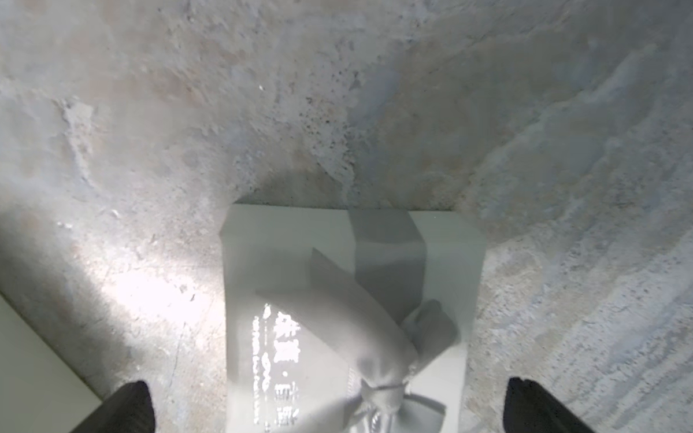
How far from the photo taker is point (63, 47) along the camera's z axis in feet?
0.338

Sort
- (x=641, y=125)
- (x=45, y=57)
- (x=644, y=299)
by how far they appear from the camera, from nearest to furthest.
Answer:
(x=45, y=57) → (x=641, y=125) → (x=644, y=299)

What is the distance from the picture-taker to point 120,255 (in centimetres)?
12.3

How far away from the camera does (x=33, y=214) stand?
0.115 meters

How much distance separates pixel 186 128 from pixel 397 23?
7.1cm

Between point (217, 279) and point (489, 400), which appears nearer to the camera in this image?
point (217, 279)

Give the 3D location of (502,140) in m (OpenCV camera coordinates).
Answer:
(0.051, -0.024, 0.131)

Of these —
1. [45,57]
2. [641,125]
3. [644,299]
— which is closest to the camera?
[45,57]

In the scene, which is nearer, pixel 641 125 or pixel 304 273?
pixel 304 273

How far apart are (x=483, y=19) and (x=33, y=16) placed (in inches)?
5.15

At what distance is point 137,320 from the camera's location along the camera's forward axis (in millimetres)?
131

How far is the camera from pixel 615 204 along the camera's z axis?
0.472 ft

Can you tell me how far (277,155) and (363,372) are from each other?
0.064 meters

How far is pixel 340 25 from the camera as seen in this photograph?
112 millimetres

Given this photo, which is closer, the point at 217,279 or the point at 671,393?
the point at 217,279

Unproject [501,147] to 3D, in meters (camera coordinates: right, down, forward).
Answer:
(0.051, -0.022, 0.131)

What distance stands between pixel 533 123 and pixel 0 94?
16.4 centimetres

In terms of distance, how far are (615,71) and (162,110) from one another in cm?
14.4

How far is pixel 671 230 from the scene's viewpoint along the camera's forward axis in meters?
0.150

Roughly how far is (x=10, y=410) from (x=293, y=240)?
9.4 cm

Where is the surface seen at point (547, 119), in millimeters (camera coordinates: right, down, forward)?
(65, -30, 131)

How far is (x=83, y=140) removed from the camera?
0.111m

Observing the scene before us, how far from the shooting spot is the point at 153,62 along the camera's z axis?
0.108 m
